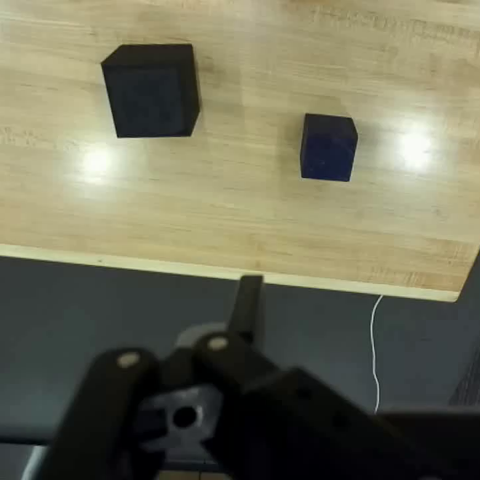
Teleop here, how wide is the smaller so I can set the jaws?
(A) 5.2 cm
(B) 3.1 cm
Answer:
(A) 5.2 cm
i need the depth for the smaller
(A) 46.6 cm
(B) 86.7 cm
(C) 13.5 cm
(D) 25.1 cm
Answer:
(A) 46.6 cm
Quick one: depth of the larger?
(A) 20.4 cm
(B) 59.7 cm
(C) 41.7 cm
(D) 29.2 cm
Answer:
(C) 41.7 cm
